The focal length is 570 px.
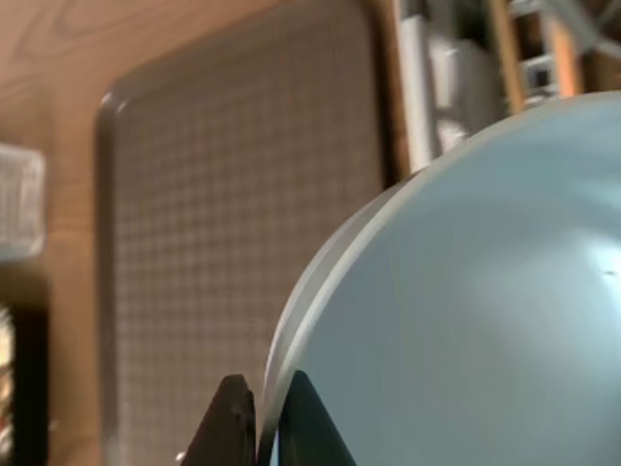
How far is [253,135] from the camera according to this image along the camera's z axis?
0.426 meters

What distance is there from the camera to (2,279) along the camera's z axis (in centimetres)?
65.2

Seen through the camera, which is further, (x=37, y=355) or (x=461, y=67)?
(x=37, y=355)

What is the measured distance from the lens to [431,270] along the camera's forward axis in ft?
0.452

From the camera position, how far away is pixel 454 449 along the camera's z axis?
0.149 metres

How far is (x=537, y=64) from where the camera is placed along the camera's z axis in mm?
293

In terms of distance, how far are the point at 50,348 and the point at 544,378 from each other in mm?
548

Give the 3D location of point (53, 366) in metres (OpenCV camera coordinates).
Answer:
(-0.266, 0.138, 0.578)

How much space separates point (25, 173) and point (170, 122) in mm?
211

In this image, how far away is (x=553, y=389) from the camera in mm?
154

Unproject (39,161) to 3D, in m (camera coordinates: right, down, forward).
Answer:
(-0.296, -0.078, 0.600)

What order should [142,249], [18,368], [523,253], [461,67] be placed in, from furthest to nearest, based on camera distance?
[18,368]
[142,249]
[461,67]
[523,253]

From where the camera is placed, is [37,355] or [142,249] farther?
[37,355]

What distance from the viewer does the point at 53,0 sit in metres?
0.613

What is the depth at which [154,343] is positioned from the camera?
1.577ft

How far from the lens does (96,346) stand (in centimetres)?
51.5

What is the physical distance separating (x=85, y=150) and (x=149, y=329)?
0.203 meters

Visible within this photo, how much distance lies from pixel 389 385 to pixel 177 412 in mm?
361

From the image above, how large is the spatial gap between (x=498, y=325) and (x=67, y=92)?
0.563 metres

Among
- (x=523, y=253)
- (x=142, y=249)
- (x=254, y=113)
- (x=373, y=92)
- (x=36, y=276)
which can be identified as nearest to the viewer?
(x=523, y=253)

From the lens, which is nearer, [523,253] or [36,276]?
[523,253]

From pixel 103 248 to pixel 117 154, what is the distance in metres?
0.088

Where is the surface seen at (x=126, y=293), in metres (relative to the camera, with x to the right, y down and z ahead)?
(-0.166, 0.055, 0.507)
